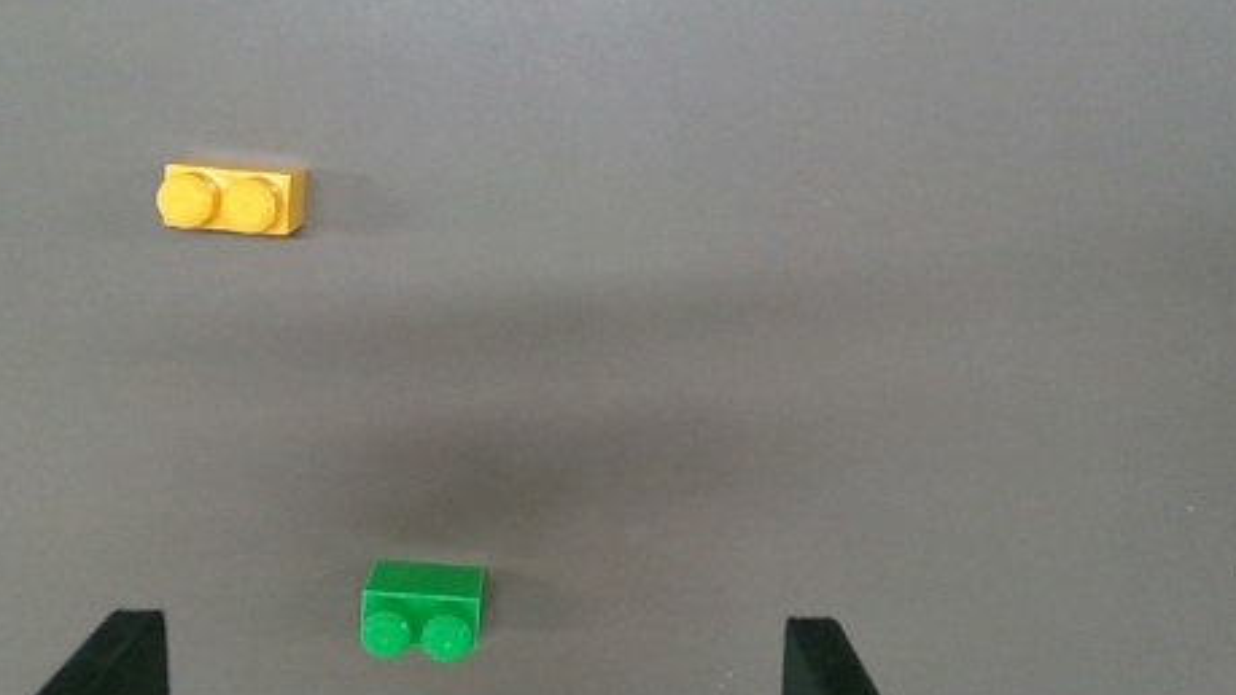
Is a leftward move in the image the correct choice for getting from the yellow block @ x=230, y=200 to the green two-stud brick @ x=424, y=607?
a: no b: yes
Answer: a
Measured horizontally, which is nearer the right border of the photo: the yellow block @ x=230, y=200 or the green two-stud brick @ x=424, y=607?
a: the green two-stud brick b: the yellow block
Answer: a
